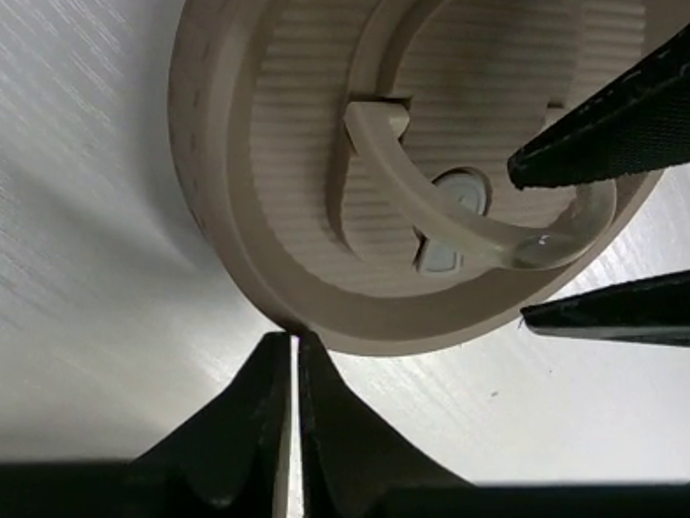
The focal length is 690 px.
sensor-to-pixel (353, 264) distance = 0.14 meters
pixel (306, 18) depth (from camera) = 0.11 meters
pixel (617, 299) depth estimate = 0.10 meters
depth reading for pixel (527, 132) = 0.14 meters
nearest pick (pixel (144, 346), pixel (425, 211)) = pixel (425, 211)
measured depth of pixel (457, 176) = 0.14 meters
